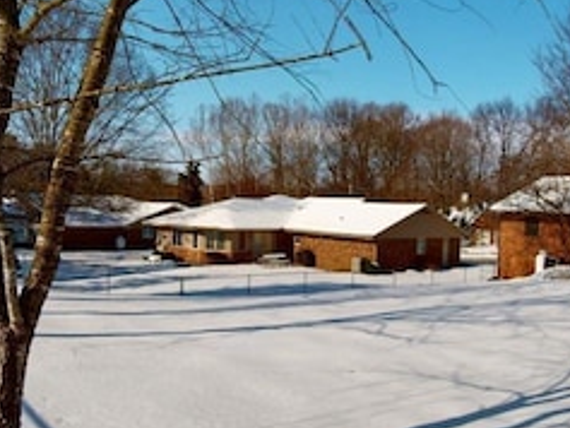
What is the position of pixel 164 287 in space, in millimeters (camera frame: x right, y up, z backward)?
(-4128, -2713, -27622)

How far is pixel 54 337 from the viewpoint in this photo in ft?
42.0

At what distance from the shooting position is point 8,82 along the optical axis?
523cm

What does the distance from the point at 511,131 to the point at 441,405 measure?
2439 inches

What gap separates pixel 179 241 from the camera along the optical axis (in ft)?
155

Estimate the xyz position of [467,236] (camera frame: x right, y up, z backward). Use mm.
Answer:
(15312, -1900, -58271)

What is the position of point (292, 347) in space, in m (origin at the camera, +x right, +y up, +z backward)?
(0.17, -2.25, -12.20)

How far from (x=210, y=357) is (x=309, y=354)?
1478 millimetres

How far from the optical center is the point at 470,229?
58463 mm

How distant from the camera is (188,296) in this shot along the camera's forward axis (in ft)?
74.5

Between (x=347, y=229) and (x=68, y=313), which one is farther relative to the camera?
(x=347, y=229)

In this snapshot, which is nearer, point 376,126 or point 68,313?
point 68,313

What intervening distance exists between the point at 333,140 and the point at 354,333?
60.1 m

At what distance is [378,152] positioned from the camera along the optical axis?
7221 centimetres

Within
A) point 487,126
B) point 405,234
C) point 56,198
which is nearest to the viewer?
point 56,198

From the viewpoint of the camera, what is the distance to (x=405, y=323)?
1502 cm

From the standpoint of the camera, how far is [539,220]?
31.6 meters

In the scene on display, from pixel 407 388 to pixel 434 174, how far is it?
6369 cm

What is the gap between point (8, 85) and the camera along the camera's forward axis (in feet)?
17.2

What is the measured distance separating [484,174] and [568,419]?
64.3 m

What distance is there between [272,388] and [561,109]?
93.5 ft

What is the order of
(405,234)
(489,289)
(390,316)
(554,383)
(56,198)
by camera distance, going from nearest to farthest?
1. (56,198)
2. (554,383)
3. (390,316)
4. (489,289)
5. (405,234)

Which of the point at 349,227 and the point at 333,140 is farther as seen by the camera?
the point at 333,140
